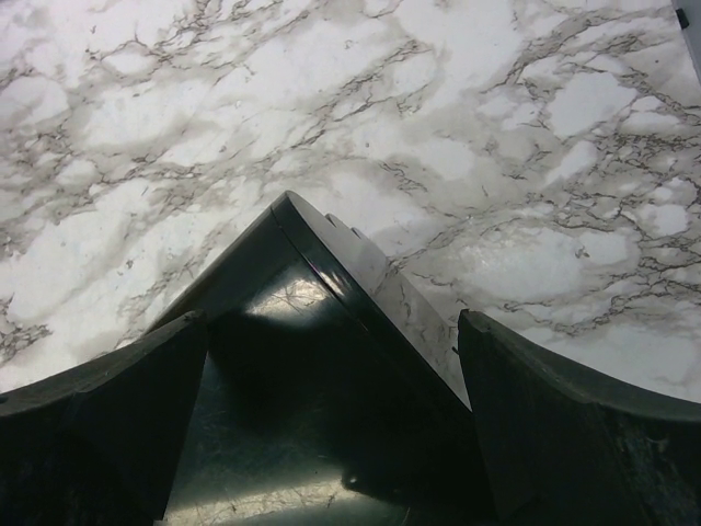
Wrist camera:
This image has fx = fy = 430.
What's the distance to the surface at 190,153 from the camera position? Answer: Roughly 369 millimetres.
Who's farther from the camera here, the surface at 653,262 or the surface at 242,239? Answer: The surface at 653,262 is the more distant one.
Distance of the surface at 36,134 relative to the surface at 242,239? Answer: roughly 376 millimetres
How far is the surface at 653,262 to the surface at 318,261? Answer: Roughly 256 millimetres.
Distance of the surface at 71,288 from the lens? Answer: 390 millimetres from the camera.
